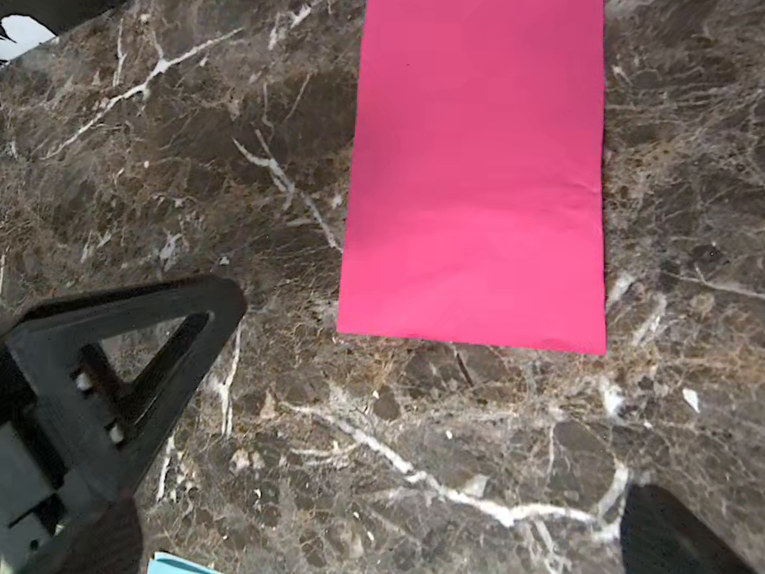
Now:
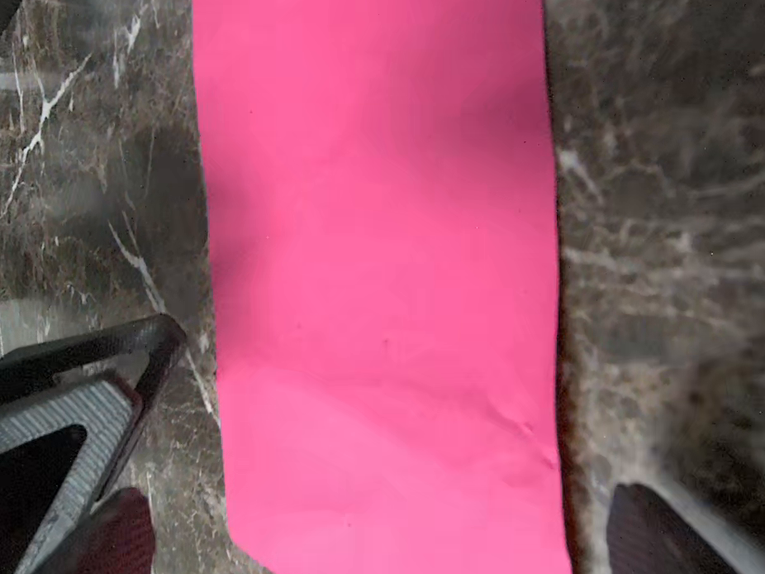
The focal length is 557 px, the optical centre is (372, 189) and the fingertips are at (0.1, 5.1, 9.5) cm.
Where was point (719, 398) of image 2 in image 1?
[675, 149]
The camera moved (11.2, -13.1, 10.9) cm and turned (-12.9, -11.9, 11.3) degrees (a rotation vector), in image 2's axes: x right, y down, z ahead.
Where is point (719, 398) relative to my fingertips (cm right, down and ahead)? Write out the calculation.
Match in image 1: (675, 149)
Lens distortion: small
Corrected for the turn = (675, 149) rotated by (12.9, 11.9, -11.3) degrees = (841, -85)
Parallax in y = -85 - 398 = -483 px
Pixels from centre = -85 - 189 = -274 px
Depth = (focal length * move down - pixels from centre * move ahead) / parallax = (557 * (-13.1) - (-274) * 10.9) / (-483) = (-7296.7 - (-2986.6)) / (-483) = -4310.1 / (-483) = 8.9 cm
Right of the camera ≈ 5.6 cm
Down from the camera ≈ 3.1 cm
From the fingertips = (right, down, depth) - fingertips = (5.6, 3.1, 8.9) - (0.1, 5.1, 9.5) = (5.5, -2.0, -0.6) cm
Between the fingers? no
